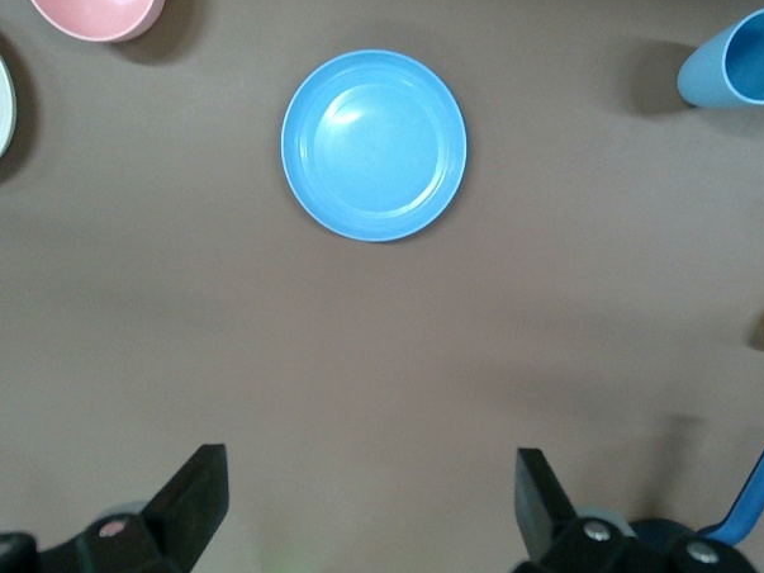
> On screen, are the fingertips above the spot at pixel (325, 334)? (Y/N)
N
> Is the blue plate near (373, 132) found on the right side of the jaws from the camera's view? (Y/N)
N
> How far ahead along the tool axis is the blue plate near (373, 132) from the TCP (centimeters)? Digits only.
39.9
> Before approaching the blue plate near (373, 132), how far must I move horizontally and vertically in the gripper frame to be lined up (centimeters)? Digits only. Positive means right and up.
(-2.5, 17.8)
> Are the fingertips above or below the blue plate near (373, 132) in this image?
below
